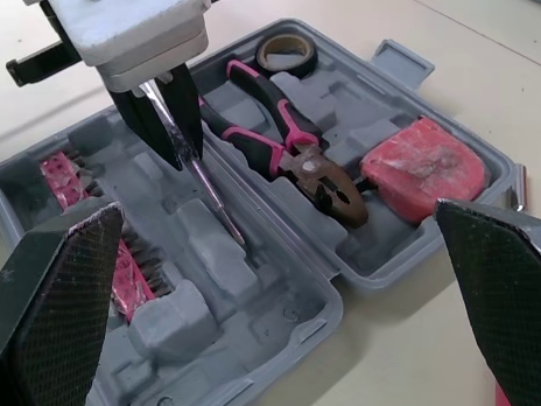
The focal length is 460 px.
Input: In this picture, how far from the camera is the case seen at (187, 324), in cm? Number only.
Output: 21.1
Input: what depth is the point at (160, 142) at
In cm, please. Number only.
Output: 23.5
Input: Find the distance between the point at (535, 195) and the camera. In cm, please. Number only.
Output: 25.8
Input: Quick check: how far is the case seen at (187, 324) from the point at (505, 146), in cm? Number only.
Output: 21.3
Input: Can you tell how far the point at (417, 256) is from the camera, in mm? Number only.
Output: 228
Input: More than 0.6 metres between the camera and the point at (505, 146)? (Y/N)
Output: N
